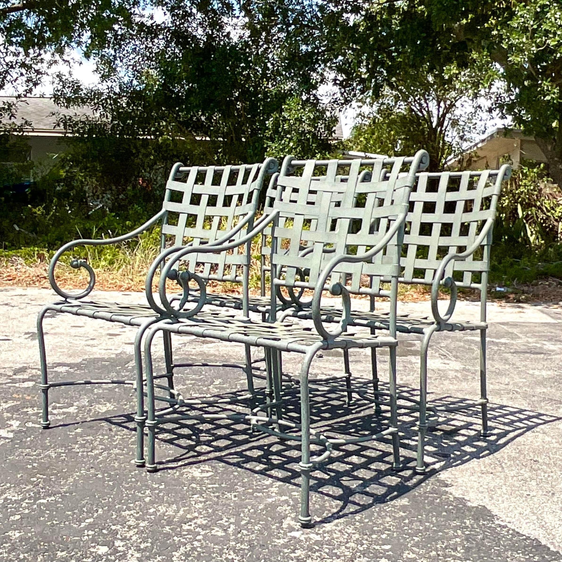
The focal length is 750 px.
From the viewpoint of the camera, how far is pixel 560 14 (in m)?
8.19

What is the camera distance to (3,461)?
2.92 meters

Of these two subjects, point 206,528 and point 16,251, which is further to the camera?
point 16,251

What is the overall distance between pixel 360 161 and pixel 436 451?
1.32 metres

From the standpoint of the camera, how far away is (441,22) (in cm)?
934

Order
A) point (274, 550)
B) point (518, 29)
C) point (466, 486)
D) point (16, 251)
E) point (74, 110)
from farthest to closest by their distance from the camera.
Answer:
point (74, 110)
point (16, 251)
point (518, 29)
point (466, 486)
point (274, 550)

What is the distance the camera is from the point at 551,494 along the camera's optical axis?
106 inches

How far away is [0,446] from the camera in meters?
3.10

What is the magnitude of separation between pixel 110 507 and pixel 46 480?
37cm

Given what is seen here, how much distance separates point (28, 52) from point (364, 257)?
12428mm

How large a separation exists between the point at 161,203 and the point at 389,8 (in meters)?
5.46

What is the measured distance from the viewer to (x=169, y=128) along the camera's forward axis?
13852 mm

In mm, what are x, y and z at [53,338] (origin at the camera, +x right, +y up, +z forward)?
(-1708, -432, 5621)

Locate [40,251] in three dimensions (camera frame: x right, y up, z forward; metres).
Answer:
(-3.48, 0.43, 10.84)

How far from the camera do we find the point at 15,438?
10.5 feet

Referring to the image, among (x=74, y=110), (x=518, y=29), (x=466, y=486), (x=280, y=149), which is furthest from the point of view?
(x=74, y=110)

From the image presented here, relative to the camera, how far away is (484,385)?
330 centimetres

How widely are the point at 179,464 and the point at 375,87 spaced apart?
32.1 ft

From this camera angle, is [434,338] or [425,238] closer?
[425,238]

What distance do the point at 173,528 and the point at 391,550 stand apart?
2.20 ft

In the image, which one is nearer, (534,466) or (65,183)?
(534,466)

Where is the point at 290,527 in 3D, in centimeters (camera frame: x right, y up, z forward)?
(3, -78, 237)

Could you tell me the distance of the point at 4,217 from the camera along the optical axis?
13078mm
